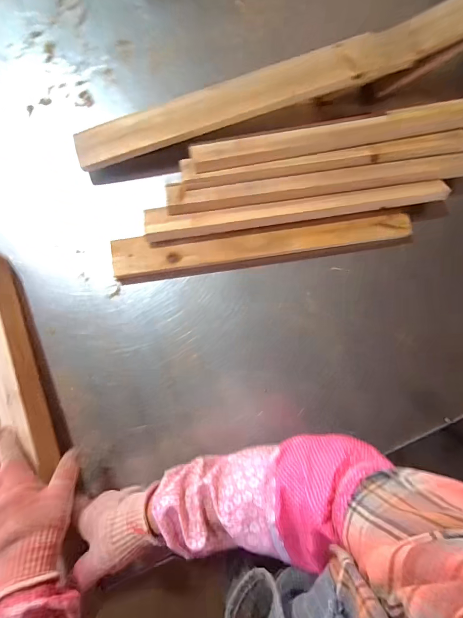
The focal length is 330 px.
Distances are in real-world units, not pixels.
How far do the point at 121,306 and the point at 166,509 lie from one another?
297 mm

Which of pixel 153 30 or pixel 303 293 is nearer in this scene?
pixel 303 293

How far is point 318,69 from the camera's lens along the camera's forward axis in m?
0.52

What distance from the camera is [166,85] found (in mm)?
584

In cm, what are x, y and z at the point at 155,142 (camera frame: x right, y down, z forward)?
(-12.0, -26.4, 51.4)

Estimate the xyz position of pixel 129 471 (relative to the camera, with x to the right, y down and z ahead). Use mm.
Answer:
(-149, 237, 473)

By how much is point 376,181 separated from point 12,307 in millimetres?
608

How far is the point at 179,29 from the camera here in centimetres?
59.3

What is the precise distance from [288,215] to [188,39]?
0.39 metres

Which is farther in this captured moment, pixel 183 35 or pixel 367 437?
pixel 183 35

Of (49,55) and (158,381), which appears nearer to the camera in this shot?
(158,381)

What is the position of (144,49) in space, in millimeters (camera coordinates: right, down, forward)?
(-155, -463, 581)

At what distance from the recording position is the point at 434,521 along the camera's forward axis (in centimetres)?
19.9

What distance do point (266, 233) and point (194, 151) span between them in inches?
6.85

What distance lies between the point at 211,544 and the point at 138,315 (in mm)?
322

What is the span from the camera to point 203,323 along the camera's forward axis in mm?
521

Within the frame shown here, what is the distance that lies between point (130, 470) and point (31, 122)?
22.99 inches

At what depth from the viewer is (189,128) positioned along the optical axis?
0.52 m

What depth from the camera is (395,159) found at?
21.09 inches

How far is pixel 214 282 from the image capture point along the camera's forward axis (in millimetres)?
526

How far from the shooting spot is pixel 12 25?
0.56m
